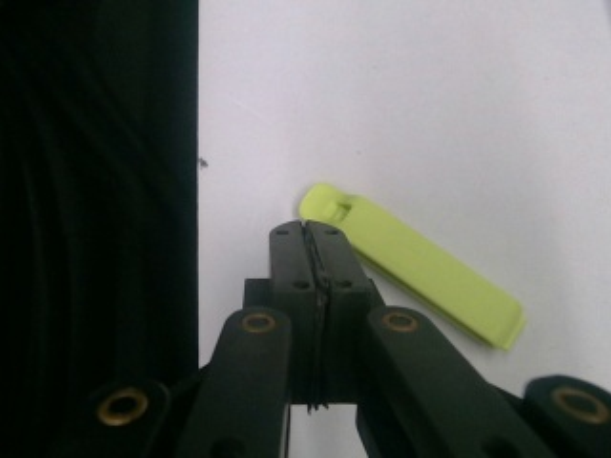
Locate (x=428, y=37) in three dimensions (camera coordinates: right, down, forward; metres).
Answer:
(0.040, -0.062, 0.138)

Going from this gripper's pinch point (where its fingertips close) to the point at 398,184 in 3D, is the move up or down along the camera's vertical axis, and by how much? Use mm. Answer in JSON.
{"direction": "up", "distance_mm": 20}

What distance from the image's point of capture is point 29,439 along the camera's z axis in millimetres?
153

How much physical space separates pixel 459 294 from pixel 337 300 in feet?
0.184

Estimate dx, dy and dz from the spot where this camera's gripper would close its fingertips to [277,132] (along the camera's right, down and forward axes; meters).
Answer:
(-0.007, -0.037, 0.017)

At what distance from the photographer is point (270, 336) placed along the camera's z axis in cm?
6.6

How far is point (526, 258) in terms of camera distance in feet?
0.408

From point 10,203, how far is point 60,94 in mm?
85

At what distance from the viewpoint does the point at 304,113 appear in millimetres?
132

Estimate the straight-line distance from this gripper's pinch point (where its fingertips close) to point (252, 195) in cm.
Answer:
2.5

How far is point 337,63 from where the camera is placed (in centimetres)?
13.5

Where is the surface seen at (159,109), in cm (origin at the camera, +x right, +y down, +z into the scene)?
(-8.8, -7.2, 24.2)

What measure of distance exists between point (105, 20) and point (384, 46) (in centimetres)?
19.5

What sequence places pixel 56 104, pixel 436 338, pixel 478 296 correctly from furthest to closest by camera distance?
pixel 56 104 > pixel 478 296 > pixel 436 338

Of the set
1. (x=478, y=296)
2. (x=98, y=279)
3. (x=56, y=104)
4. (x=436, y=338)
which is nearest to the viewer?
(x=436, y=338)

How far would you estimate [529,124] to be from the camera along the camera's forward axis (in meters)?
0.133

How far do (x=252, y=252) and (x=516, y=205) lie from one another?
7.9 centimetres

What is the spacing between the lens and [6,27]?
228 mm

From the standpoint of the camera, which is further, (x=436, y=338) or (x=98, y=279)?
(x=98, y=279)

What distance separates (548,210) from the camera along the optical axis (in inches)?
5.01

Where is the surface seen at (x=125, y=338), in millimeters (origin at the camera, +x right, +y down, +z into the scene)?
(-88, 53, 194)

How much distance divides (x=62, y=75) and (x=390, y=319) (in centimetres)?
24.2

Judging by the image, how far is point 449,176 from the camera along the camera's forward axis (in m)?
0.129

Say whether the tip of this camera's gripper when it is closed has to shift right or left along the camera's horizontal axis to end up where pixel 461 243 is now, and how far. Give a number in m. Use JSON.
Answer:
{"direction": "right", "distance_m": 0.047}

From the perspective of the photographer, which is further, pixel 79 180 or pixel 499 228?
pixel 79 180

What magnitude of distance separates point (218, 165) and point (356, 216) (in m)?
0.045

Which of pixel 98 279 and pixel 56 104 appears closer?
pixel 98 279
